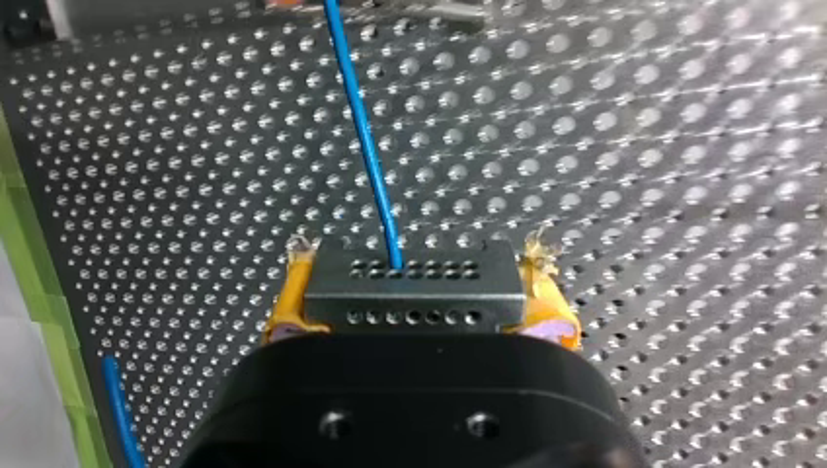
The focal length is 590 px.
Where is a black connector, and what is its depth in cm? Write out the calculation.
Position in the image: (410, 301)
Opposite edges: (307, 286), (521, 286)
Size in pixels = 521 - 307 = 214 px
Actual size ≈ 4.1 cm
Depth = focal length * actual size / size in pixels = 590 * 4.1 / 214 = 11.3 cm
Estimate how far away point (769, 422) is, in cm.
30.7
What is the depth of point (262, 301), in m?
0.412
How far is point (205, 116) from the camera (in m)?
0.389
